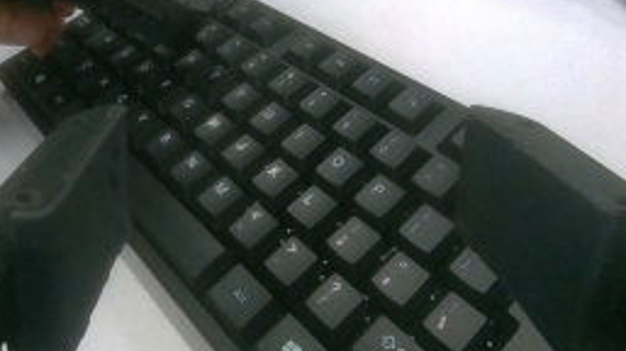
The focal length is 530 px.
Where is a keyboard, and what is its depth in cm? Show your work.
Position in the image: (298, 145)
Endpoints: (193, 319), (462, 106)
Span in pixels = √((462 − 193)² + (319 − 106)²) = 343 px
Physical span ≈ 12.6 cm
Depth = focal length × physical span / span in pixels = 530 × 12.6 / 343 = 19.5 cm
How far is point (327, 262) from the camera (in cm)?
17.3
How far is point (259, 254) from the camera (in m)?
0.18
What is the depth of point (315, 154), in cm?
20.1
